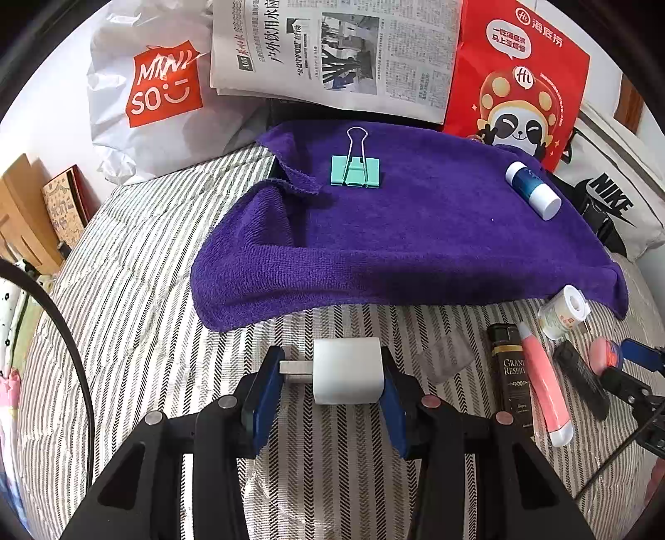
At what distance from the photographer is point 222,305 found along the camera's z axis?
0.12 meters

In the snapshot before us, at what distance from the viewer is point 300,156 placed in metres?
0.21

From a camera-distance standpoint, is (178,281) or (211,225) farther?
(211,225)

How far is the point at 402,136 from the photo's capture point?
238 millimetres

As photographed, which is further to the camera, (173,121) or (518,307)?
(173,121)

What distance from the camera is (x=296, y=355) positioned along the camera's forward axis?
125 mm

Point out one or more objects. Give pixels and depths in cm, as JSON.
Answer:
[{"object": "purple towel", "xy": [415, 233], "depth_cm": 17.5}]

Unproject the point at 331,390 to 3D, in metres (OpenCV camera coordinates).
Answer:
(0.001, 0.040, 0.095)

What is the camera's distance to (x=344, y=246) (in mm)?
164

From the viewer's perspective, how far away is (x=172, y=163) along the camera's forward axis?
0.23 m

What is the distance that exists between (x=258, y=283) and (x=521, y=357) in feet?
0.49

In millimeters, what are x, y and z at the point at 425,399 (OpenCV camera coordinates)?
(32, 37, 75)

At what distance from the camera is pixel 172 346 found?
125 millimetres

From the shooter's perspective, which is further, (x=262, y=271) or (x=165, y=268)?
(x=165, y=268)

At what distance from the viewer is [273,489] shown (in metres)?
0.09

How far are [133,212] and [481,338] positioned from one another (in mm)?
321

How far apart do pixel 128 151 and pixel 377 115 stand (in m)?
0.29

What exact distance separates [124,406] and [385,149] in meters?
0.32
